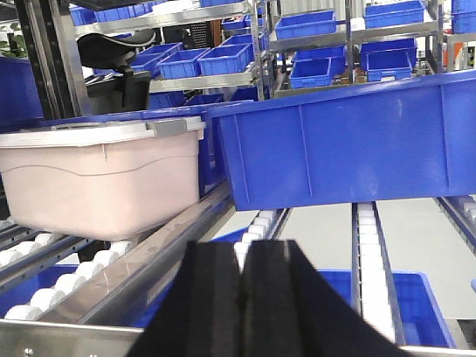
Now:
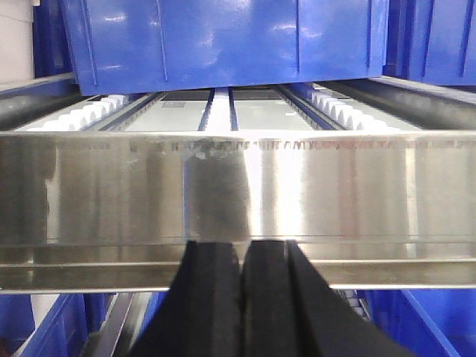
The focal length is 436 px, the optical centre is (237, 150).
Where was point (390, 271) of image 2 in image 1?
out of view
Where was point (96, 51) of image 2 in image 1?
[249, 173]
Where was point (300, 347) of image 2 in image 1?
on the gripper
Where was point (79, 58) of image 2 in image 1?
[234, 180]
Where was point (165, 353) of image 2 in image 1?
on the gripper
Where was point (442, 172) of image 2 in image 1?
out of view
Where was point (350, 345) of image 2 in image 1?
on the gripper
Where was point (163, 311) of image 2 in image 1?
on the gripper
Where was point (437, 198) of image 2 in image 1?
out of view
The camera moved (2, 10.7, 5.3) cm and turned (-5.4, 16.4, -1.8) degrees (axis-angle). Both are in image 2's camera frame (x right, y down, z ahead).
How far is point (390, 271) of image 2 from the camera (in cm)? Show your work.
Match in image 1: out of view, so can't triangulate
Depth ~ 26.1 cm
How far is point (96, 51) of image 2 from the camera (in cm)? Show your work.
Match in image 1: (249, 173)
Lens distortion: small
Corrected for the turn = (249, 173) rotated by (5.4, -16.4, 1.8) degrees = (121, 130)
Disparity in y = 130 - 51 = 79 px
Pixels from centre = 130 - 150 = -20 px
Depth = (focal length * move down - pixels from centre * move ahead) / disparity = (436 * 10.7 - (-20) * 5.3) / 79 = (4665.2 - (-106)) / 79 = 4771.2 / 79 = 60.4 cm
